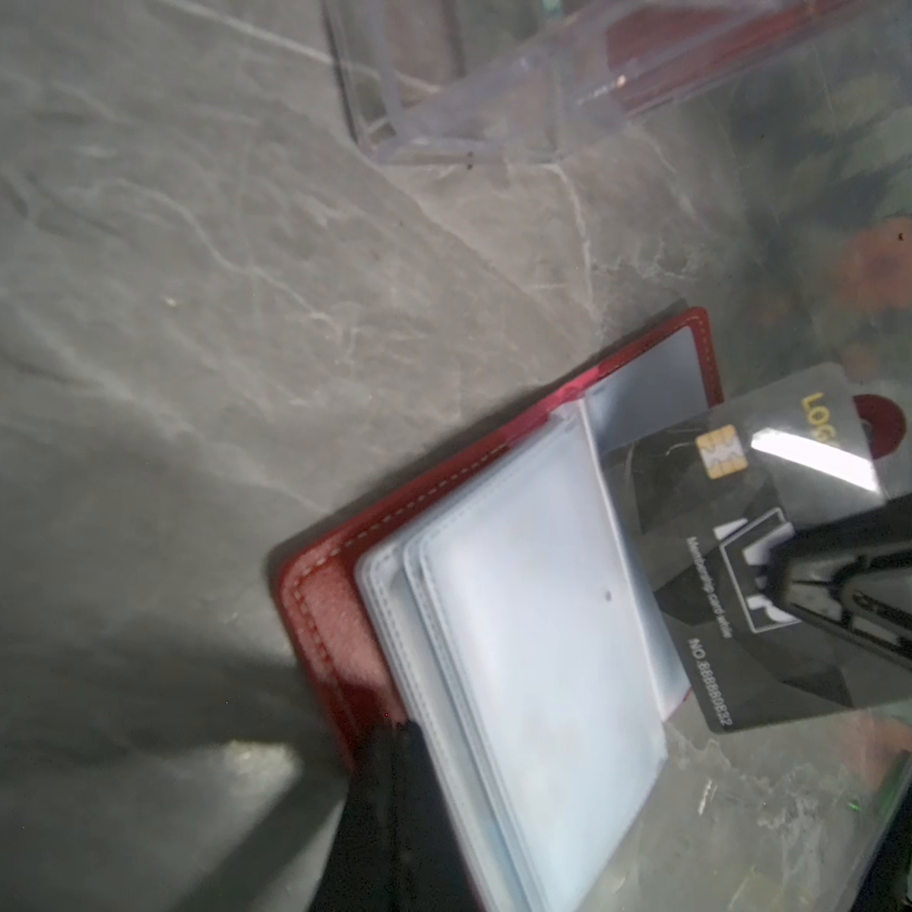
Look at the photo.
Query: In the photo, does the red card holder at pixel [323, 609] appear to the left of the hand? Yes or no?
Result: Yes
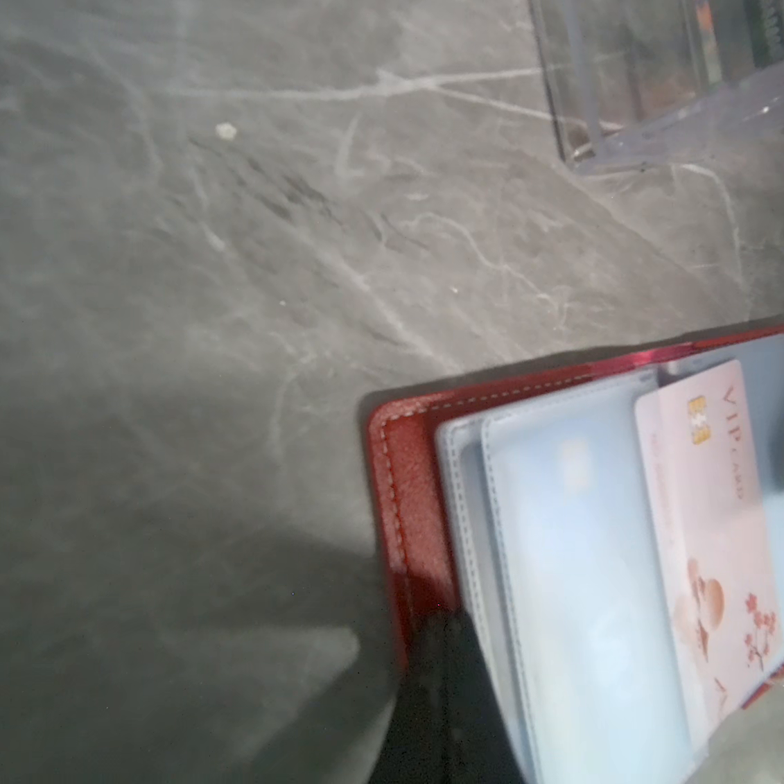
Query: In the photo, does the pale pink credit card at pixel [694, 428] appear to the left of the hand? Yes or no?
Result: No
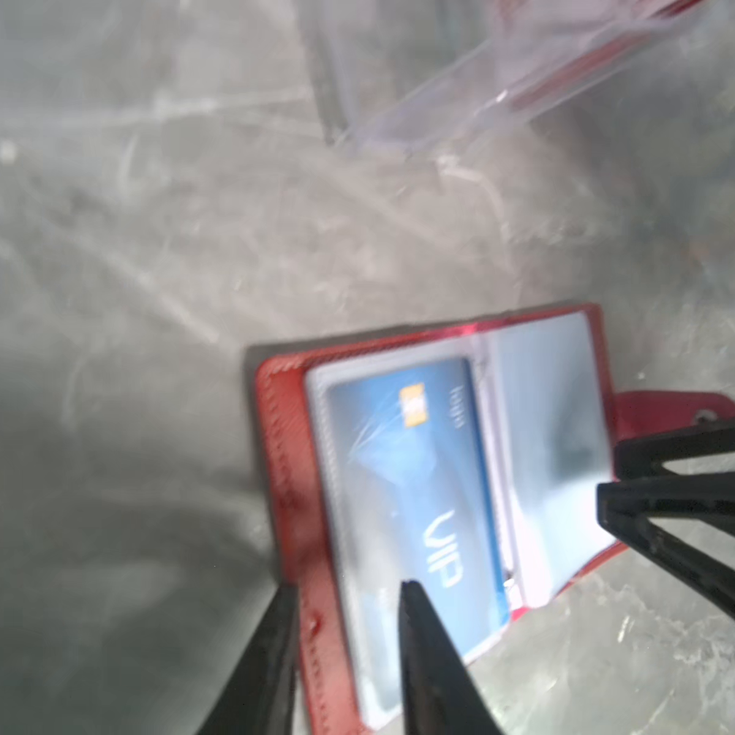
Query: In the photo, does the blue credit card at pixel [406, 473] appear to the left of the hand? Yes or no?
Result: No
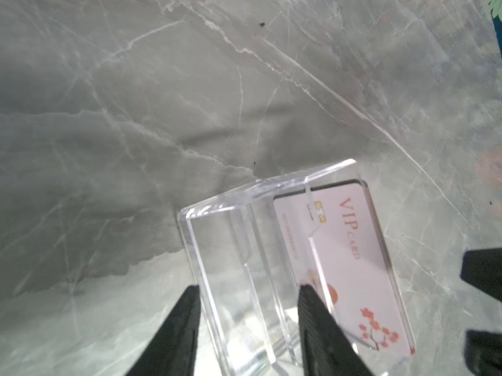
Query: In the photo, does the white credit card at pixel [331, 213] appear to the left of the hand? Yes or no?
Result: No
